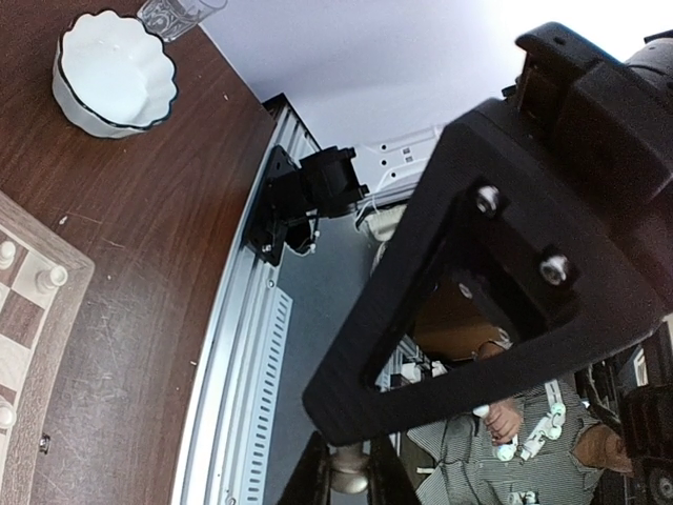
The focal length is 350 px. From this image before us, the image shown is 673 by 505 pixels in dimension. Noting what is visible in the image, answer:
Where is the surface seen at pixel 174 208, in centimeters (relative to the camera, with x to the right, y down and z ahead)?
(-18.2, -5.7, 34.2)

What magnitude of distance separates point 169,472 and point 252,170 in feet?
1.29

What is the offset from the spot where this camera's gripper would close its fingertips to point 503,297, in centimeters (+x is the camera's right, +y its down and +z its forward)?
(4.6, -4.2, 0.7)

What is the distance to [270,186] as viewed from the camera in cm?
48.0

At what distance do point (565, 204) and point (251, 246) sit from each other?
0.41 m

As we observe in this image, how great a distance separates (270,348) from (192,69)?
0.38m

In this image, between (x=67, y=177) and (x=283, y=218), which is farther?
(x=283, y=218)

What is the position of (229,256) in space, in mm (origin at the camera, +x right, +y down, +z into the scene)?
(-139, -8, 407)

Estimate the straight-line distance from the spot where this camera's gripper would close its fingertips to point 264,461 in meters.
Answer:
0.34

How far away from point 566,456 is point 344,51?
1.17 meters

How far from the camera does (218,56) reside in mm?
450

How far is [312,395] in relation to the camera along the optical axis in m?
0.08

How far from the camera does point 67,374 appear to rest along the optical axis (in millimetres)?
205

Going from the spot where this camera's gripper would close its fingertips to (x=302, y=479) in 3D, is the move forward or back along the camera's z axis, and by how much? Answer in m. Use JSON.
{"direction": "back", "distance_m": 0.026}

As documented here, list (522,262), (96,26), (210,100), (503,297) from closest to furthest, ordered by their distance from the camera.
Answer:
(522,262)
(503,297)
(96,26)
(210,100)

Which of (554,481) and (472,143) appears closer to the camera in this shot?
(472,143)

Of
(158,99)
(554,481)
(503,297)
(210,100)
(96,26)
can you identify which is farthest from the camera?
(554,481)

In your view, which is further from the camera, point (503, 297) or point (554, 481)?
point (554, 481)

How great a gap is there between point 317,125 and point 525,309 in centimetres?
63.6

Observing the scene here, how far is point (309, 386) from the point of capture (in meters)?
0.08

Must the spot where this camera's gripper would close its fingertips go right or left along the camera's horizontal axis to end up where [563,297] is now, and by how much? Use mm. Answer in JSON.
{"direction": "right", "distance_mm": 44}

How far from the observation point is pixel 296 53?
51.5 centimetres

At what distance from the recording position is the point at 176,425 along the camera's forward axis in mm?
284

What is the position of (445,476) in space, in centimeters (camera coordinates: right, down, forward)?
(29.0, 62.4, 88.2)

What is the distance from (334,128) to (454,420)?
90.1 centimetres

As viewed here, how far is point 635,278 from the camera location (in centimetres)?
5.4

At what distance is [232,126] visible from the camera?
0.46 m
